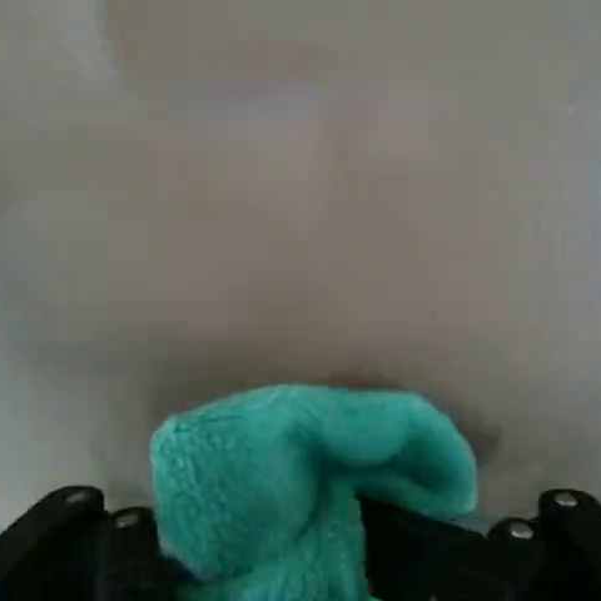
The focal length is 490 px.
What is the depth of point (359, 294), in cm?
12.1
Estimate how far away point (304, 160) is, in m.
0.106
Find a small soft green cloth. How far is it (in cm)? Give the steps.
Location: (261, 470)
Edges: (155, 493), (476, 493)
Span in the image = 476 − 155 = 321 px
True span ≈ 7.5 cm
Depth = focal length × true span / span in the image = 490 × 7.5 / 321 = 11.4 cm
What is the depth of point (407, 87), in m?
0.099
